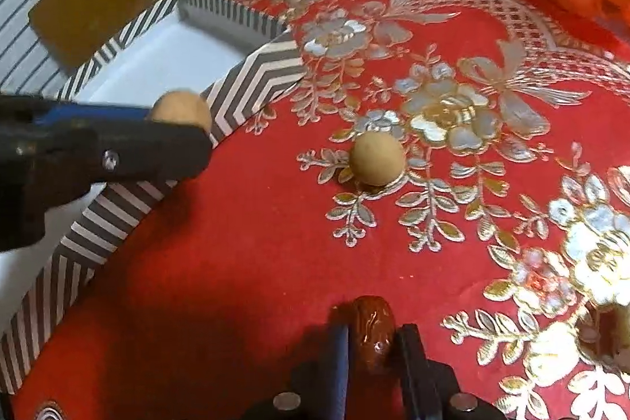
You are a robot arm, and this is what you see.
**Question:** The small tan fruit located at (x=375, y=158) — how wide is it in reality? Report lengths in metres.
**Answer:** approx. 0.024 metres

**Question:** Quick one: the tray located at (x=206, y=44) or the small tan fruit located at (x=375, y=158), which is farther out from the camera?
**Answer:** the tray

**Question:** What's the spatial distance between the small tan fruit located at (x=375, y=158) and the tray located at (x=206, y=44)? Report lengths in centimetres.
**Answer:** approx. 21.5 centimetres

